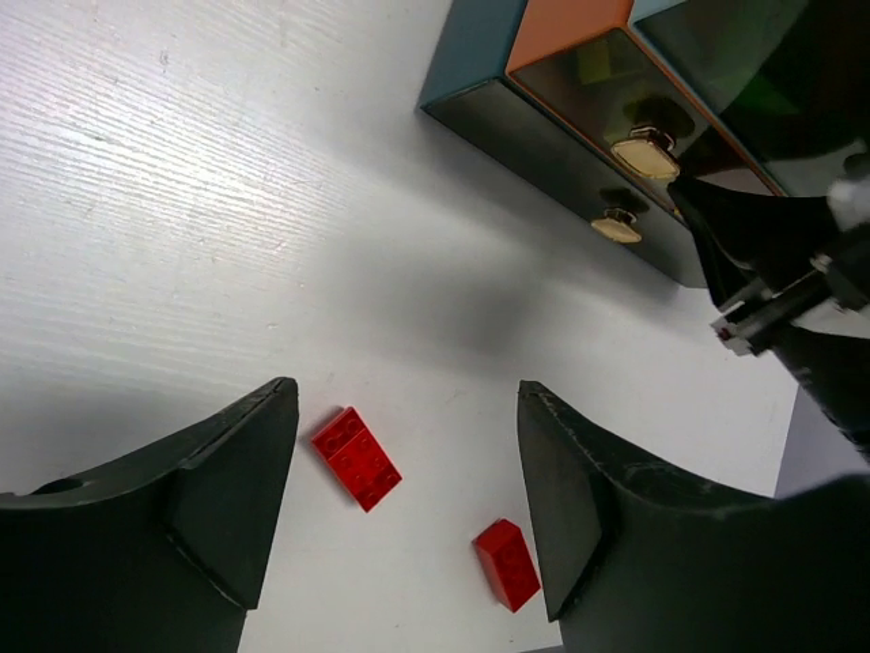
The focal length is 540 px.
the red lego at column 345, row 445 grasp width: 1.2 in.
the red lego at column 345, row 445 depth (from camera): 12.6 in.
